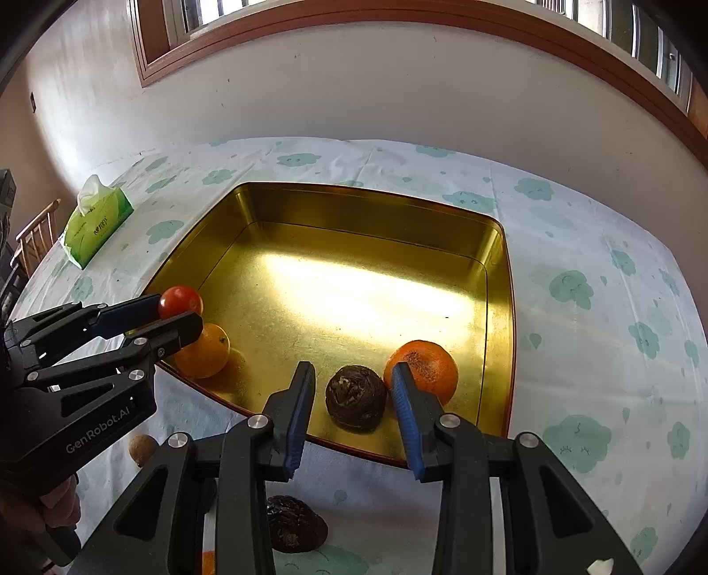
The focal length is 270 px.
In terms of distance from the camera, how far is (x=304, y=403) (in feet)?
0.304

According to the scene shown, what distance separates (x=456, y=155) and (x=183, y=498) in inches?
17.18

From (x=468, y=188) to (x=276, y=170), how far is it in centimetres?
25.5

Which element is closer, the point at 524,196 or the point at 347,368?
the point at 347,368

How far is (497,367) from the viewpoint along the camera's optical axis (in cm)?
14.0

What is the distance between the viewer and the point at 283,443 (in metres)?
0.070

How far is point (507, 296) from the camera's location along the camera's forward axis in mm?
143

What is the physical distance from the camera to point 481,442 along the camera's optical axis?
64 millimetres

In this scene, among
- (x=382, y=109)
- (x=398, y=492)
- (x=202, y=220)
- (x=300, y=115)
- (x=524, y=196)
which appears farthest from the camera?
(x=300, y=115)

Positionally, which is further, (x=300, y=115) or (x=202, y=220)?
(x=300, y=115)

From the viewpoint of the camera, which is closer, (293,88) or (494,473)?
(494,473)

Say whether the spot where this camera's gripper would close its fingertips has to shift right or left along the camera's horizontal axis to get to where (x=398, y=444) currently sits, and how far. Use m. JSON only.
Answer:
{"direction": "right", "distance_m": 0.025}

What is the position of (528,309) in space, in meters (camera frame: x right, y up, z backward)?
(0.143, -0.007, -0.189)

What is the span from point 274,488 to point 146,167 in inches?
27.00

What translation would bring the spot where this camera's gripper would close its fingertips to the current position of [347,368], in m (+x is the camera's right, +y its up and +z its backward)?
(-0.004, -0.002, -0.022)

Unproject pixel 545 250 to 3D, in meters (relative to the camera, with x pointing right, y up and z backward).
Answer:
(0.200, 0.052, -0.229)

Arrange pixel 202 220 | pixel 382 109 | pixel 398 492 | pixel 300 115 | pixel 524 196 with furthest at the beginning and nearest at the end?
pixel 300 115, pixel 382 109, pixel 524 196, pixel 202 220, pixel 398 492

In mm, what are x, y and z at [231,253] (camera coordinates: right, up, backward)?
(-117, 45, -239)

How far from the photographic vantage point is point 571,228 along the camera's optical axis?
0.824 feet

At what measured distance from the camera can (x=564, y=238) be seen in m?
0.241

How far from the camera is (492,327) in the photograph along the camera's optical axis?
0.173 m

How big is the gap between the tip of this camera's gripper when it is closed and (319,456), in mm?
59

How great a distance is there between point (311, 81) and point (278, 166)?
0.263 m

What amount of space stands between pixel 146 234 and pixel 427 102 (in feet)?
1.662

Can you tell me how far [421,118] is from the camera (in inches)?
16.46

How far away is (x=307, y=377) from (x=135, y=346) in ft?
0.266

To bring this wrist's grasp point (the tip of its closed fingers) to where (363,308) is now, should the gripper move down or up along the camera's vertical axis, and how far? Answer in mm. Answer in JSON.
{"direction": "up", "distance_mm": 31}
